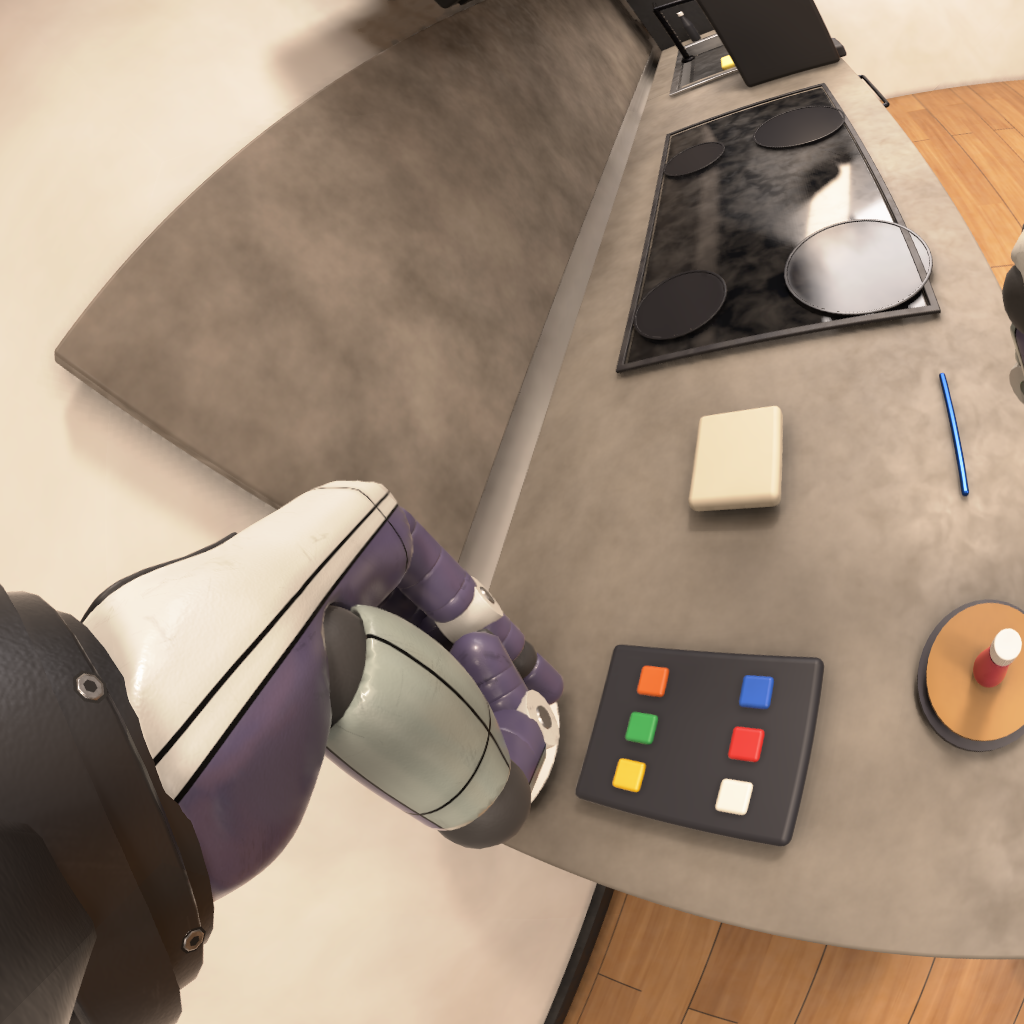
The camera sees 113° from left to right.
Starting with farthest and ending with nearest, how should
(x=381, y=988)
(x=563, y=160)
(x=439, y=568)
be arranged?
(x=563, y=160)
(x=381, y=988)
(x=439, y=568)

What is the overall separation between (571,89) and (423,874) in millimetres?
1951

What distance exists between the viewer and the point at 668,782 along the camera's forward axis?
0.390 metres

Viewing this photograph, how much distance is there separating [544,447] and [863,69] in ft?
11.563

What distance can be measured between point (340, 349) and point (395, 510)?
587 mm

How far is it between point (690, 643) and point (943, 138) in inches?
122.55

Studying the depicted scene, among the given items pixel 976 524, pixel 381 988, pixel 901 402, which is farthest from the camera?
pixel 381 988

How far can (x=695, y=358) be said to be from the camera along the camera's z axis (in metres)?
0.657

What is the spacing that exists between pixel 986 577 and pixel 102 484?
2.888ft

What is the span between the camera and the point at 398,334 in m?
0.705

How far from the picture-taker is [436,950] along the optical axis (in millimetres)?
730

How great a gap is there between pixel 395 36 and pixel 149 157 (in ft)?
2.226

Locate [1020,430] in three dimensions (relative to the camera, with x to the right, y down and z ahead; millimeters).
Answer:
(492, -79, 325)

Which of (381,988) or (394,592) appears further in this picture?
(381,988)

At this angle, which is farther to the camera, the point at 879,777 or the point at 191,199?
the point at 191,199

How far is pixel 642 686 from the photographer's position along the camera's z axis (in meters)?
0.450

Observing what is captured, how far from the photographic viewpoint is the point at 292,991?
0.513 metres

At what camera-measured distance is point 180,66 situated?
461 millimetres

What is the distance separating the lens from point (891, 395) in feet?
1.451

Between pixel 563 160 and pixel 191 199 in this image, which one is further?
pixel 563 160

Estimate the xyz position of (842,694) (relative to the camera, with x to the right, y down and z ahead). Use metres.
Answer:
(0.277, 0.153, 0.355)

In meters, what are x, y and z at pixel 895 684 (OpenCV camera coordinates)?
(0.315, 0.142, 0.328)

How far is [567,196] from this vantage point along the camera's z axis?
107.7cm
